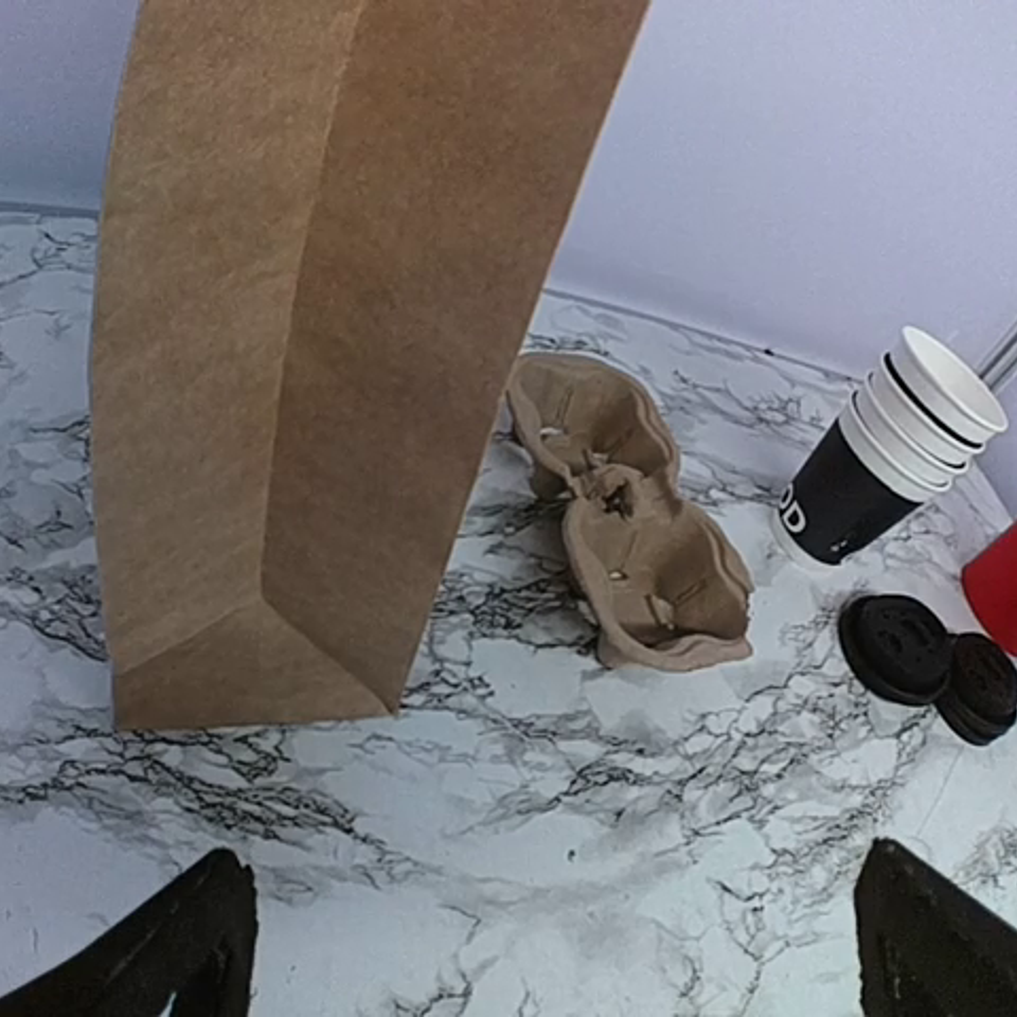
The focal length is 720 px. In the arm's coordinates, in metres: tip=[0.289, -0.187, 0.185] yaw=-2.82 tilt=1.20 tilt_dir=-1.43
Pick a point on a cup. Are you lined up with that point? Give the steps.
Cup: at (937, 380)
Where the gripper would land, going straight down: (351, 975)
Offset right in the picture ≈ 0.248 m
Offset up in the picture ≈ 0.279 m
Picture right, in the arm's axes = (cos(yaw), sin(yaw)) = (cos(-2.82), sin(-2.82)) = (-0.949, -0.316)
Picture up, in the arm's axes = (-sin(yaw), cos(yaw)) = (0.316, -0.949)
Move = offset right · picture right + offset up · picture up = 0.248 · (-0.949, -0.316) + 0.279 · (0.316, -0.949) = (-0.147, -0.343) m
Goal = tip + move = (0.289, -0.187) + (-0.147, -0.343) = (0.142, -0.530) m
Distance to move = √((-0.147)² + (-0.343)²) = 0.373 m
Lined up (within 0.02 m)? 0.373 ≥ 0.02, so no
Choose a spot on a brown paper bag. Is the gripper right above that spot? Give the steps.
Brown paper bag: at (344, 185)
Where the gripper would land, going straight down: (351, 975)
Offset right in the picture ≈ -0.061 m
Offset up in the picture ≈ 0.126 m
Picture right, in the arm's axes = (cos(yaw), sin(yaw)) = (cos(-2.82), sin(-2.82)) = (-0.949, -0.316)
Picture up, in the arm's axes = (-sin(yaw), cos(yaw)) = (0.316, -0.949)
Move = offset right · picture right + offset up · picture up = -0.061 · (-0.949, -0.316) + 0.126 · (0.316, -0.949) = (0.098, -0.100) m
Goal = tip + move = (0.289, -0.187) + (0.098, -0.100) = (0.387, -0.287) m
Distance to move = √(0.098² + (-0.100)²) = 0.140 m
Lined up (within 0.02 m)? 0.140 ≥ 0.02, so no
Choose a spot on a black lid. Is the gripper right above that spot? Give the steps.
Black lid: at (895, 640)
Where the gripper would land, going straight down: (351, 975)
Offset right in the picture ≈ 0.315 m
Offset up in the picture ≈ 0.204 m
Picture right, in the arm's axes = (cos(yaw), sin(yaw)) = (cos(-2.82), sin(-2.82)) = (-0.949, -0.316)
Picture up, in the arm's axes = (-sin(yaw), cos(yaw)) = (0.316, -0.949)
Move = offset right · picture right + offset up · picture up = 0.315 · (-0.949, -0.316) + 0.204 · (0.316, -0.949) = (-0.234, -0.293) m
Goal = tip + move = (0.289, -0.187) + (-0.234, -0.293) = (0.055, -0.480) m
Distance to move = √((-0.234)² + (-0.293)²) = 0.375 m
Lined up (within 0.02 m)? 0.375 ≥ 0.02, so no
